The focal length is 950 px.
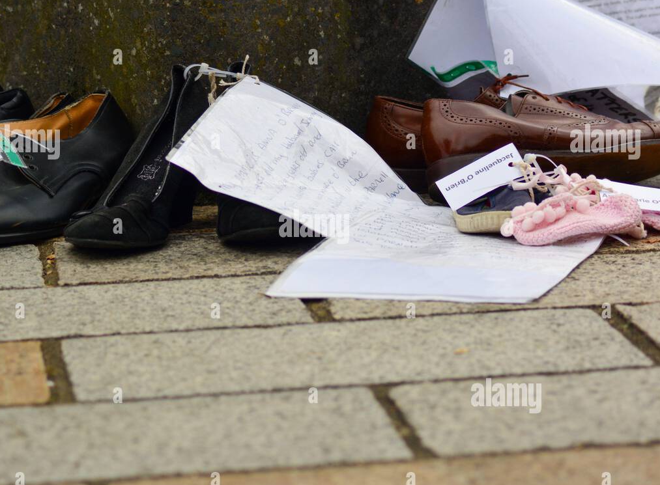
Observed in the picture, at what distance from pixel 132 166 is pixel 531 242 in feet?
3.07

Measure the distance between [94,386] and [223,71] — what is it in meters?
1.12

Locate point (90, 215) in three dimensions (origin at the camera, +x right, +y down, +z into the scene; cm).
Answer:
(-52, -6, 207)

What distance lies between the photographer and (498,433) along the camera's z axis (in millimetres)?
1259

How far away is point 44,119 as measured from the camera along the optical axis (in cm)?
245

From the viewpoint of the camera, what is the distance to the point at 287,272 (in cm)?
188

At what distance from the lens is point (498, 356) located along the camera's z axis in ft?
4.91

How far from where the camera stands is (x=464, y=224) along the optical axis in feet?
7.10

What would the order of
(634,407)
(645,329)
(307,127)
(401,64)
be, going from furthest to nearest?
(401,64)
(307,127)
(645,329)
(634,407)

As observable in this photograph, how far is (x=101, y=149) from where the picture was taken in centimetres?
247

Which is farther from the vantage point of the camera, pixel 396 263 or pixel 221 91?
pixel 221 91

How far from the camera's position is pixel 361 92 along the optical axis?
107 inches

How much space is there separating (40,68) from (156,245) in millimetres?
998

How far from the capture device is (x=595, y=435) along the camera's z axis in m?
1.25

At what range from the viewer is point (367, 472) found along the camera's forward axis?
1.17 metres

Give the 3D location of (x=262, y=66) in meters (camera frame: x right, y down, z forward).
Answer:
(-0.18, -0.47, 2.57)

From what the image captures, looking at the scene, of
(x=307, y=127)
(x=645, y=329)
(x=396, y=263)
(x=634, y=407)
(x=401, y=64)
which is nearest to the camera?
(x=634, y=407)

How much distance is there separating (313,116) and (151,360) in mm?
1012

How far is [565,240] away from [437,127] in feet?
1.58

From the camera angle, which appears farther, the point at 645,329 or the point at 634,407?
the point at 645,329

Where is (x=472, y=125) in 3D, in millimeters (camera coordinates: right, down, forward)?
(351, -287, 2359)

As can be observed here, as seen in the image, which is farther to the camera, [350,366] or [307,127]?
[307,127]

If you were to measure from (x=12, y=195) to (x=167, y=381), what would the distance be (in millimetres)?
1002
